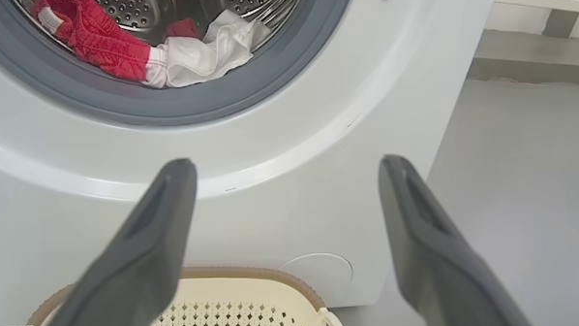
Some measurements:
Q: Could you tell me how far apart the spot at pixel (325, 17) and the spot at pixel (446, 50) really are?
1: 11.8 cm 2: 22.0 cm
A: 1
Q: distance camera the spot at pixel (564, 26)
1: 262.0 cm 2: 110.0 cm 3: 169.7 cm
A: 3
Q: Estimate the distance that separates the spot at pixel (287, 303) and the spot at pixel (564, 26).
1: 167.7 cm 2: 84.2 cm
A: 1
Q: Which is the more distant of the spot at pixel (536, 131) and the spot at pixel (77, 181)?
1: the spot at pixel (536, 131) 2: the spot at pixel (77, 181)
A: 1
Q: Nearer to camera: the spot at pixel (0, 123), or the spot at pixel (287, 303)?
1: the spot at pixel (287, 303) 2: the spot at pixel (0, 123)
A: 2
Q: Can you tell how far the spot at pixel (325, 17) is from the camera?
1: 40.8 cm 2: 20.5 cm 3: 10.3 cm
A: 1
Q: Estimate the true distance between the spot at pixel (536, 131) and the spot at pixel (77, 181).
1: 28.9 cm 2: 112.6 cm 3: 57.0 cm 4: 14.6 cm
A: 2
